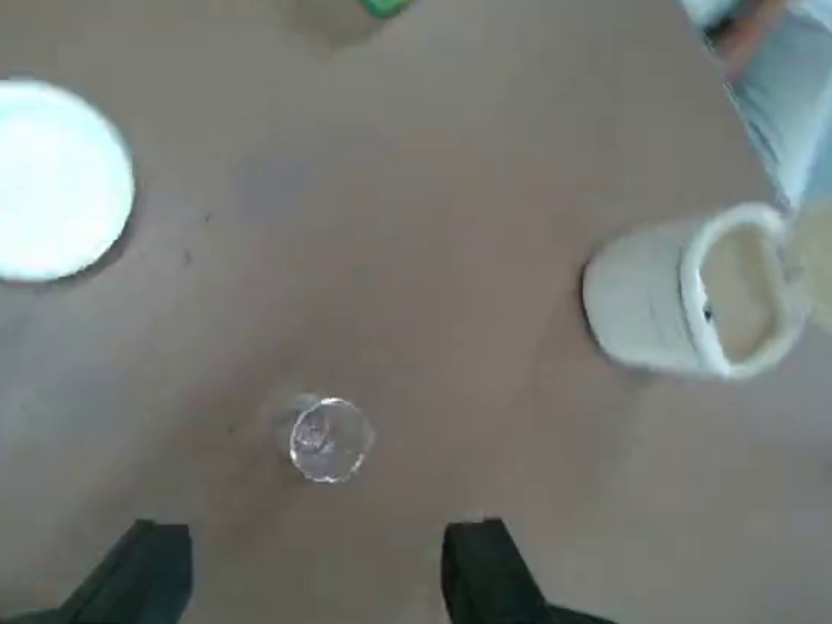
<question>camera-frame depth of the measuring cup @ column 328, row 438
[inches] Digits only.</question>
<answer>19.5</answer>
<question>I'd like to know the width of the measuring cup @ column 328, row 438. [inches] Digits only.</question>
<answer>3.2</answer>
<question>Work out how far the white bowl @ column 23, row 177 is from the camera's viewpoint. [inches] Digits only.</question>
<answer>15.7</answer>
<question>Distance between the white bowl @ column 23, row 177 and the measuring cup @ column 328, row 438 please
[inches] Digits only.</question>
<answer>11.6</answer>
